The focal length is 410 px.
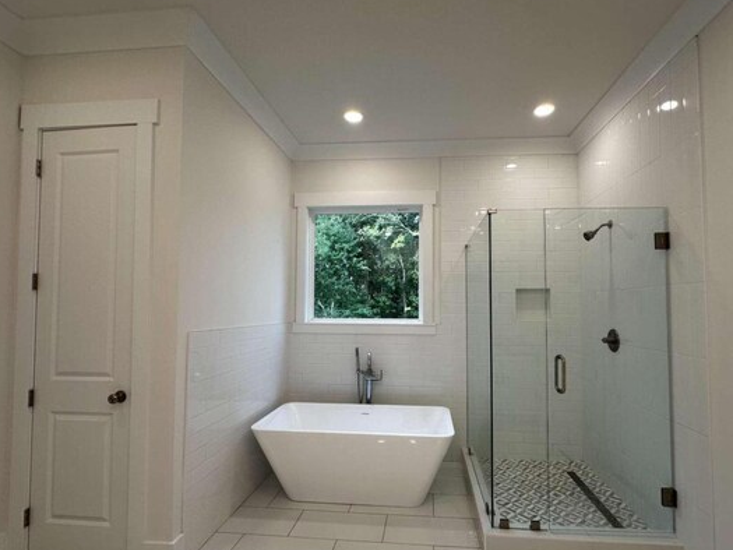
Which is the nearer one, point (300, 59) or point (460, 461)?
point (300, 59)

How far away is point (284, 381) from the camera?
11.9ft

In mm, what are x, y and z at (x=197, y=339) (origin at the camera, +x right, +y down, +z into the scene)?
(-891, 351, 2241)

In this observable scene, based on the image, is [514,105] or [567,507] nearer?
[567,507]

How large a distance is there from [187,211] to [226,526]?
6.10ft

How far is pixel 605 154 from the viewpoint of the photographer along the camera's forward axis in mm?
2924

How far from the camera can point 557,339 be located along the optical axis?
266cm

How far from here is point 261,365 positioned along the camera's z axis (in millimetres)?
3122

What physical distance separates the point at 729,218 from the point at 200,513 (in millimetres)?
2960

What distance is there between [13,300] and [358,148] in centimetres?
261

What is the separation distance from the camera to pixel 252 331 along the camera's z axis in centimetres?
296

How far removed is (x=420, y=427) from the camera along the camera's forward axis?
3.15 metres

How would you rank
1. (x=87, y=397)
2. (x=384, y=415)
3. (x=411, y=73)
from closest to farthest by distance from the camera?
(x=87, y=397) → (x=411, y=73) → (x=384, y=415)

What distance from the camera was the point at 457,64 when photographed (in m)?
2.47

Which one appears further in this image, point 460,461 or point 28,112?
point 460,461

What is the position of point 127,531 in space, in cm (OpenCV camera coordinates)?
(-115, 125, 203)

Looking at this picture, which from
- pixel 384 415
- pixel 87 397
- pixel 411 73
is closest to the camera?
pixel 87 397

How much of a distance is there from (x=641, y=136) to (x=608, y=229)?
1.93 feet

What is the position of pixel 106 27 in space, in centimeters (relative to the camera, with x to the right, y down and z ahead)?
(-130, -124, 223)

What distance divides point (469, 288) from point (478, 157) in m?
1.19

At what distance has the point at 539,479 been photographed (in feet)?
9.04

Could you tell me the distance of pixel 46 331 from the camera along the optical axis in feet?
7.20

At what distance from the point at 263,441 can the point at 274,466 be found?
20cm
